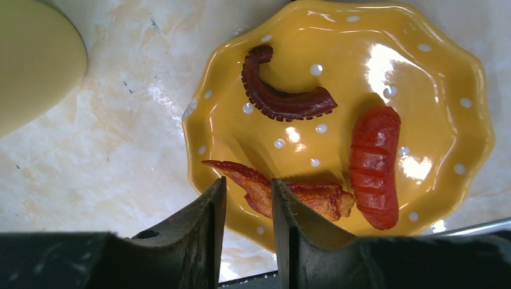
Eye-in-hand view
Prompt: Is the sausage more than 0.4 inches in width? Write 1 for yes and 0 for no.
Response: 1

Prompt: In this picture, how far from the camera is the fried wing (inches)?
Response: 7.2 inches

